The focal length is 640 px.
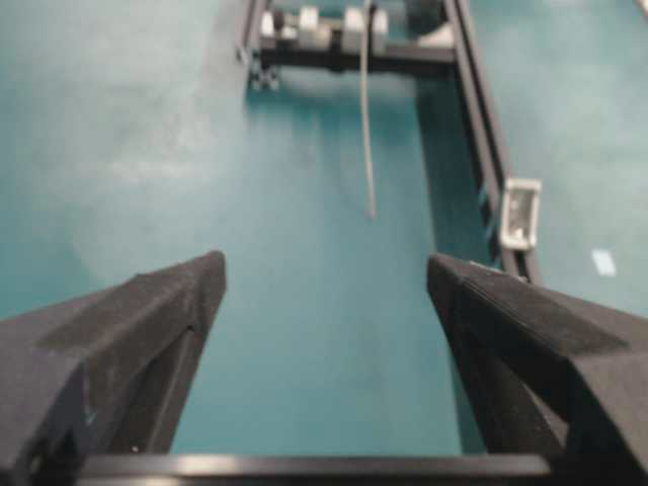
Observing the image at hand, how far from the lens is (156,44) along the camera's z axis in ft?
1.802

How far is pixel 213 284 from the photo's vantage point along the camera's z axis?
0.501ft

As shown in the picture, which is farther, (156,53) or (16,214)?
(156,53)

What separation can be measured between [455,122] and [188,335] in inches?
15.41

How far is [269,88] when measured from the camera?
0.511 metres

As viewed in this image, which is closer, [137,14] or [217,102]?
[217,102]

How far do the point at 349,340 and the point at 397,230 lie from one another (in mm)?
91

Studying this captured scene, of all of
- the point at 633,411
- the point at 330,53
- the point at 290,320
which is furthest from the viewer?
the point at 330,53

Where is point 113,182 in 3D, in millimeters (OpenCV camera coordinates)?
(-134, -38, 434)

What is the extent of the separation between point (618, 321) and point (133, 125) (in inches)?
16.67

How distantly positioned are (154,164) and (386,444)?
0.249 m

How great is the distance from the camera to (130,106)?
48.9 centimetres

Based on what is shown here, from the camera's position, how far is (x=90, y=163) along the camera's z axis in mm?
446

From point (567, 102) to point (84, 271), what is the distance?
15.17 inches

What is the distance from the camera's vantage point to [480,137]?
0.427 meters

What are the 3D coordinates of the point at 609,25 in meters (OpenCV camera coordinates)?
(0.276, -0.198, 0.596)

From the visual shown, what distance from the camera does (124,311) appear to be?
0.110m

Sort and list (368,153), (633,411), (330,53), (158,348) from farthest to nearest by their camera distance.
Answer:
1. (330,53)
2. (368,153)
3. (158,348)
4. (633,411)

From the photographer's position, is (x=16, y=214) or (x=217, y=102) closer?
(x=16, y=214)

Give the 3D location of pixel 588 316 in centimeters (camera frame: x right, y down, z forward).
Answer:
(4.7, 1.3, 10.9)

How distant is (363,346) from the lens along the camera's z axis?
355 millimetres

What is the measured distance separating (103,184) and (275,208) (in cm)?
11.7

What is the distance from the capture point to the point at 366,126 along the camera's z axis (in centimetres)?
45.2
